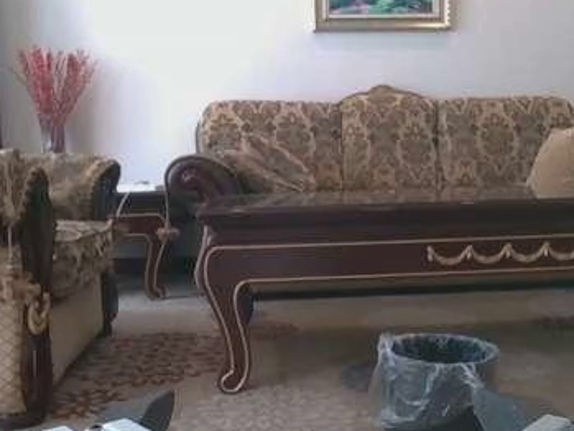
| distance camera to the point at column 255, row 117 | 343.3 centimeters |
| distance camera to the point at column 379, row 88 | 363.6 centimeters |
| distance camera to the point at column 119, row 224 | 283.8 centimeters |
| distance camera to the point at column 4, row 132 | 363.8 centimeters |
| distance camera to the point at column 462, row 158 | 345.3 centimeters |
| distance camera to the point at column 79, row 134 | 366.5 centimeters |
